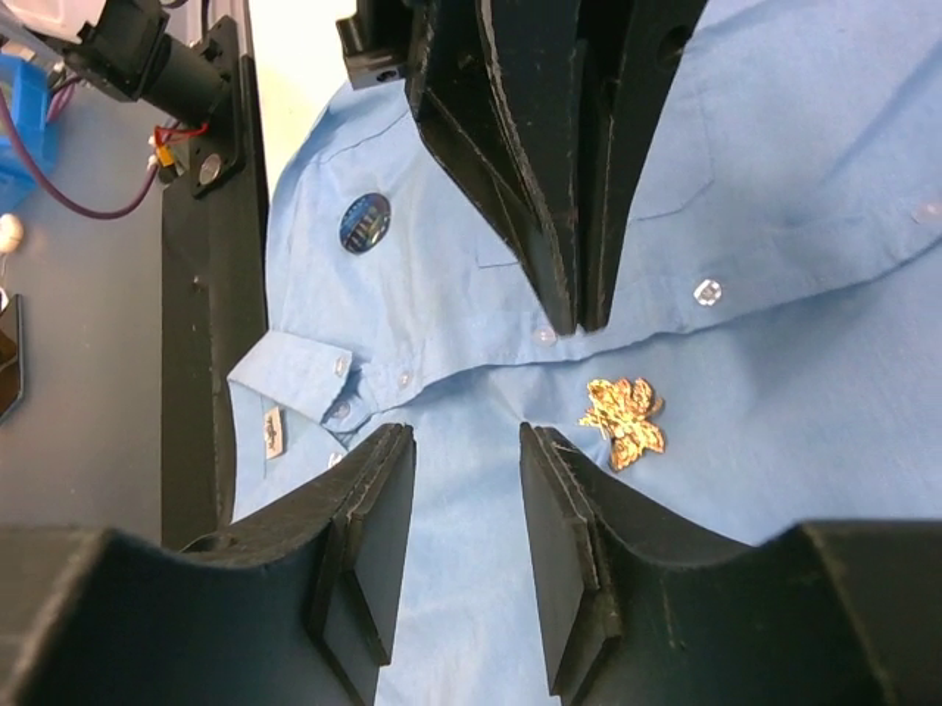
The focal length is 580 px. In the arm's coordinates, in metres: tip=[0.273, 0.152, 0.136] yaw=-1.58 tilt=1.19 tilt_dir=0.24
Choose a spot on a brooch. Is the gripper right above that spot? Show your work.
Brooch: at (623, 405)
Spot straight below the gripper: (612, 456)
Offset right in the image ≈ 0.006 m
Offset up in the image ≈ 0.023 m
Image right, in the arm's axes = (cos(yaw), sin(yaw)) = (cos(-1.58), sin(-1.58)) = (-0.009, -1.000)
Image up, in the arm's axes = (-sin(yaw), cos(yaw)) = (1.000, -0.009)
Move = offset right * image right + offset up * image up = 0.006 * (-0.009, -1.000) + 0.023 * (1.000, -0.009) = (0.023, -0.006) m
New position = tip + move = (0.273, 0.152) + (0.023, -0.006) = (0.296, 0.146) m
Distance to move = sqrt(0.023^2 + (-0.006)^2) = 0.024 m
Lined up (within 0.02 m)? 0.024 >= 0.02, so no
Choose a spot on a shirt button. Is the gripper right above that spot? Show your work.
Shirt button: at (708, 293)
Spot straight below the gripper: (612, 456)
Offset right in the image ≈ 0.046 m
Offset up in the image ≈ 0.069 m
Image right, in the arm's axes = (cos(yaw), sin(yaw)) = (cos(-1.58), sin(-1.58)) = (-0.009, -1.000)
Image up, in the arm's axes = (-sin(yaw), cos(yaw)) = (1.000, -0.009)
Move = offset right * image right + offset up * image up = 0.046 * (-0.009, -1.000) + 0.069 * (1.000, -0.009) = (0.069, -0.047) m
New position = tip + move = (0.273, 0.152) + (0.069, -0.047) = (0.342, 0.105) m
Distance to move = sqrt(0.069^2 + (-0.047)^2) = 0.083 m
Lined up (within 0.02 m)? 0.083 >= 0.02, so no
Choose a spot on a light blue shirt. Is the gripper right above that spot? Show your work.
Light blue shirt: at (789, 191)
Spot straight below the gripper: (612, 456)
Offset right in the image ≈ 0.084 m
Offset up in the image ≈ 0.110 m
Image right, in the arm's axes = (cos(yaw), sin(yaw)) = (cos(-1.58), sin(-1.58)) = (-0.009, -1.000)
Image up, in the arm's axes = (-sin(yaw), cos(yaw)) = (1.000, -0.009)
Move = offset right * image right + offset up * image up = 0.084 * (-0.009, -1.000) + 0.110 * (1.000, -0.009) = (0.109, -0.085) m
New position = tip + move = (0.273, 0.152) + (0.109, -0.085) = (0.382, 0.067) m
Distance to move = sqrt(0.109^2 + (-0.085)^2) = 0.138 m
Lined up (within 0.02 m)? 0.138 >= 0.02, so no
